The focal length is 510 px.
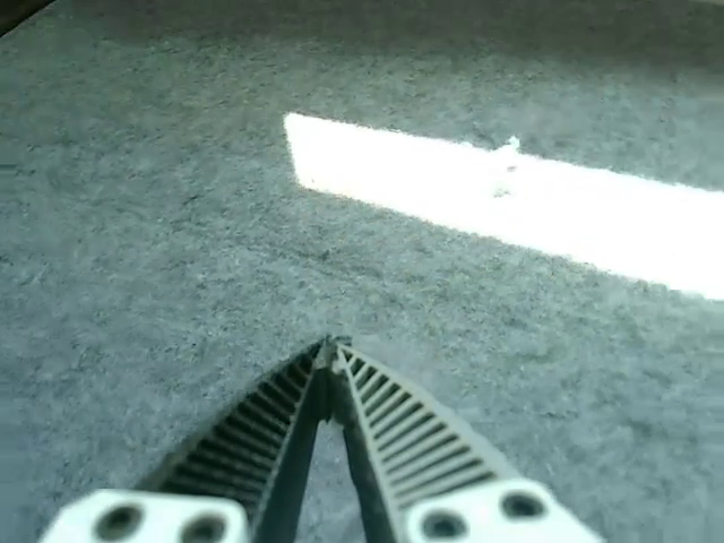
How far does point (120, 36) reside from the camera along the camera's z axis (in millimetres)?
402

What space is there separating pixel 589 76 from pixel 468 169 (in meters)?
0.113

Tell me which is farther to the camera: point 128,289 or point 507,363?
point 128,289

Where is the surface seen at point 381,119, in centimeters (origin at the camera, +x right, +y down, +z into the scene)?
(1.2, -9.2, 30.8)

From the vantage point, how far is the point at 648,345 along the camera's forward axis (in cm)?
20.3

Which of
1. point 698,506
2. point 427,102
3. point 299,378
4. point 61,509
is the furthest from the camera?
point 427,102

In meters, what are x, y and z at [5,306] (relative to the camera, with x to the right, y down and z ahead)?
(-0.174, 0.017, 0.249)

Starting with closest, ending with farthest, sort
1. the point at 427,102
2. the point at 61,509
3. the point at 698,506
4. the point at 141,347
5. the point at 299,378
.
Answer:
1. the point at 299,378
2. the point at 698,506
3. the point at 61,509
4. the point at 141,347
5. the point at 427,102

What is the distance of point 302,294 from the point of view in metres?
0.235

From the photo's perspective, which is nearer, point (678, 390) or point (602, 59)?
point (678, 390)

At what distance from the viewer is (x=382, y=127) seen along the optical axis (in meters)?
0.303

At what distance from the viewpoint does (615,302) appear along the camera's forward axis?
21.6 cm

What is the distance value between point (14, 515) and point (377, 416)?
0.170m

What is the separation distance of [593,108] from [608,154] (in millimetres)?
41

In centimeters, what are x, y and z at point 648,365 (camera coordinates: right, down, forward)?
(11.0, 3.6, 19.7)

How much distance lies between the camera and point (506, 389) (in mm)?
197

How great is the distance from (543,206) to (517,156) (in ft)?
0.127

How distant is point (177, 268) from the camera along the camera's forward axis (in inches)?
9.94

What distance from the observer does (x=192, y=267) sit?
0.826 feet

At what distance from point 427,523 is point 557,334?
155mm

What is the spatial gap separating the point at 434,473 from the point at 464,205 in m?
0.191

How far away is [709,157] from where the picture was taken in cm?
26.3

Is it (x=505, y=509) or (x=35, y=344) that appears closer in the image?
(x=505, y=509)
